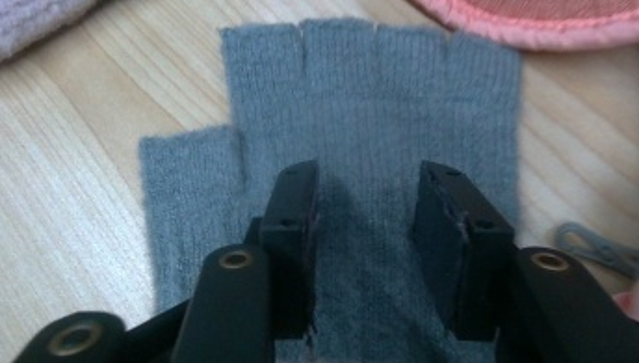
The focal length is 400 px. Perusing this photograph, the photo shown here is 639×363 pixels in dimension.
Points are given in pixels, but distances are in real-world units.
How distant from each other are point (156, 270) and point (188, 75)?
0.07 m

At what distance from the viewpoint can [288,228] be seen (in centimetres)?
6.9

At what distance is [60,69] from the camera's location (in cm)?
14.0

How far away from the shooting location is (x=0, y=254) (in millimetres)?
121

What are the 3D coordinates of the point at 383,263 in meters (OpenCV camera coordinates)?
(0.015, 0.019, 0.094)

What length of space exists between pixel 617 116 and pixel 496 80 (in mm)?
46

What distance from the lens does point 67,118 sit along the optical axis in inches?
5.27

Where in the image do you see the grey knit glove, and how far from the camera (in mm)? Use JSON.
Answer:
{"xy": [372, 95], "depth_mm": 107}

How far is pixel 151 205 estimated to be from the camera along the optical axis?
12.2 centimetres

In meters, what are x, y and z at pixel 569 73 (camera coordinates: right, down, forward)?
(0.082, -0.035, 0.129)

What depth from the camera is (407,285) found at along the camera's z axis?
0.303 feet

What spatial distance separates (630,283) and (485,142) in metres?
0.06

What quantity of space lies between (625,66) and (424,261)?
10.5cm

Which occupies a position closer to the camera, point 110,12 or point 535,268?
point 535,268

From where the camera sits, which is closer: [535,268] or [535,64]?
[535,268]

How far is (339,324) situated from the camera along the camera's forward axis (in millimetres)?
90

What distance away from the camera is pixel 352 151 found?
0.10 metres

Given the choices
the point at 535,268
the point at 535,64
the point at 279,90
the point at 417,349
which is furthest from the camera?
the point at 535,64
